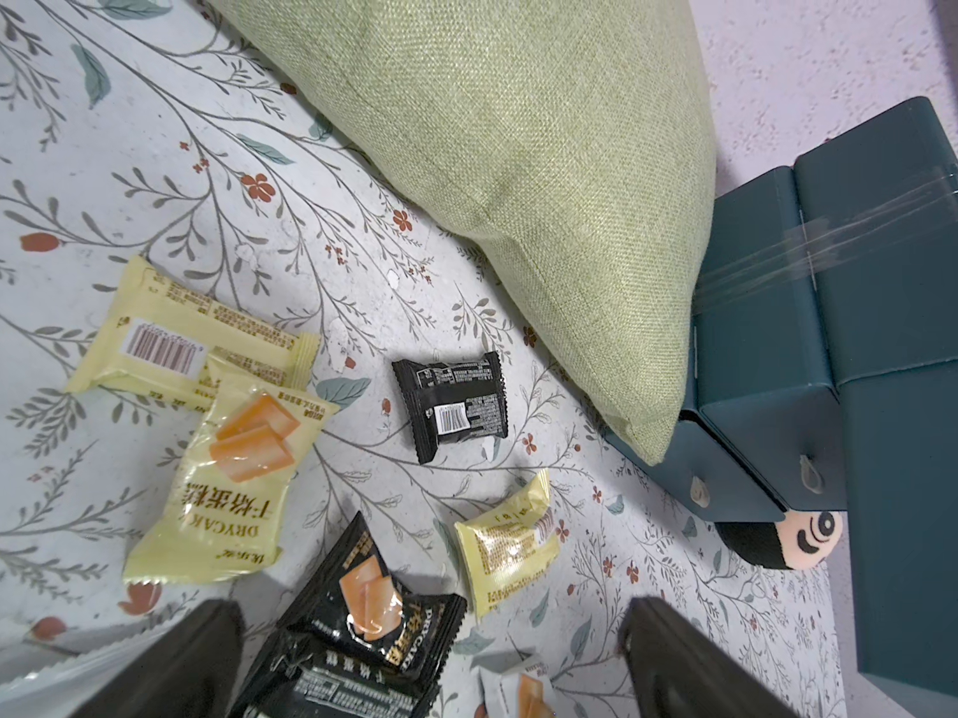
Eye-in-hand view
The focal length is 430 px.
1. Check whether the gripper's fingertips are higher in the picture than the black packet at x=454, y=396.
No.
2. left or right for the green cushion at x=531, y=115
It's right for the green cushion.
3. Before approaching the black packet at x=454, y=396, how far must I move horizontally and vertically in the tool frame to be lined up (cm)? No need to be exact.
Shift 1 centimeter right and 3 centimeters down.
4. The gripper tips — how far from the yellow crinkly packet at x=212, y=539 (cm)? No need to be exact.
I estimate 10 centimeters.
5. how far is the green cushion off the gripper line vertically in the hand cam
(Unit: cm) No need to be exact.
Should be 10 centimeters up.
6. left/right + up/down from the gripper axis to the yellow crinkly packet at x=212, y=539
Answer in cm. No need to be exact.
Shift 8 centimeters left and 3 centimeters down.
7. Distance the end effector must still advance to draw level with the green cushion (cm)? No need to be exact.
I'd say 16 centimeters.
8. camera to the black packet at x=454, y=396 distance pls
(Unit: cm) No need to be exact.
The depth is 24 centimeters.
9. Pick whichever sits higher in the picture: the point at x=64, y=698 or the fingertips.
In the picture, the fingertips appear higher than the point at x=64, y=698.
